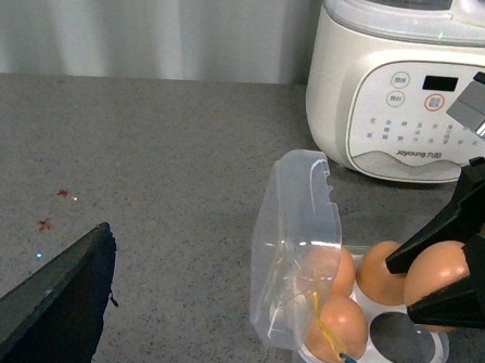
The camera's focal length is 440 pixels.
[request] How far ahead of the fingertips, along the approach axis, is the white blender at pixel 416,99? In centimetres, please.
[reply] about 30.4 cm
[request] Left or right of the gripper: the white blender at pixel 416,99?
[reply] right
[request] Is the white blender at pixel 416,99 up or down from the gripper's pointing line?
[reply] down
